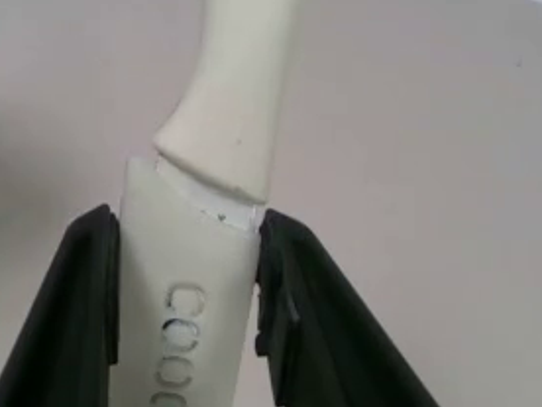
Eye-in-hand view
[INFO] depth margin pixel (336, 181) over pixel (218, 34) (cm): 25
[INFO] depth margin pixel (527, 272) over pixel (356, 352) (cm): 24
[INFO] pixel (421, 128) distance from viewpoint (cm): 38
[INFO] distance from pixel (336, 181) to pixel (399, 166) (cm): 4
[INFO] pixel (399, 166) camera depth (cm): 36
